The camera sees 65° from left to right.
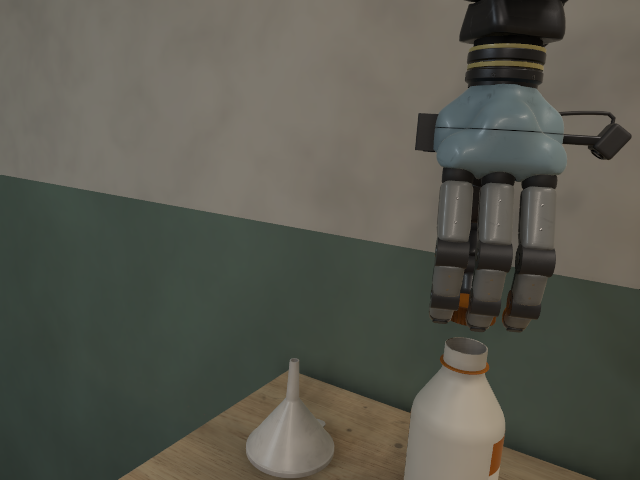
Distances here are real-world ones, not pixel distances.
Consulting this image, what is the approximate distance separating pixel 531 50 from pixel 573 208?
28.6 cm

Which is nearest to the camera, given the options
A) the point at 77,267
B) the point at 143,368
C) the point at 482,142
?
the point at 482,142

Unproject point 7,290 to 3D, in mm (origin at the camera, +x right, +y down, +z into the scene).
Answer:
(-852, 138, 1357)

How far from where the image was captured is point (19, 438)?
1457mm

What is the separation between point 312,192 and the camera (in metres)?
0.788

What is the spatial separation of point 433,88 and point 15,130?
1.053 meters

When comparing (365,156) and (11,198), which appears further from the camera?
(11,198)

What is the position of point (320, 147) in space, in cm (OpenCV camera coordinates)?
(0.1, -14.3, 76.8)

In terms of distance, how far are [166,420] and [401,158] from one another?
0.771m

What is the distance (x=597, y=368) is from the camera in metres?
0.609

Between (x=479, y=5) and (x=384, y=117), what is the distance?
0.327 meters

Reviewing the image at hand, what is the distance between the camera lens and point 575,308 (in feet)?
2.005

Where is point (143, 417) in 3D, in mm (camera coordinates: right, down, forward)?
(-397, 399, 1118)

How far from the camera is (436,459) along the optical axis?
17.43 inches

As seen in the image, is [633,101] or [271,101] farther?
[271,101]

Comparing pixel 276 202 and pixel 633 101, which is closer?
pixel 633 101

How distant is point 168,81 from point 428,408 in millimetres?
746

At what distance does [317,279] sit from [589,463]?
0.446 meters

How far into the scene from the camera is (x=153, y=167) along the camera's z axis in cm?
97.4

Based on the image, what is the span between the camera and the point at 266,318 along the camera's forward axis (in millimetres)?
879

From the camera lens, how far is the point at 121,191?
1037 mm

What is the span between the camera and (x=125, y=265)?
3.501ft

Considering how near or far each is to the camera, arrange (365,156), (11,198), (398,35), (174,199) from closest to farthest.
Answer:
(398,35) → (365,156) → (174,199) → (11,198)
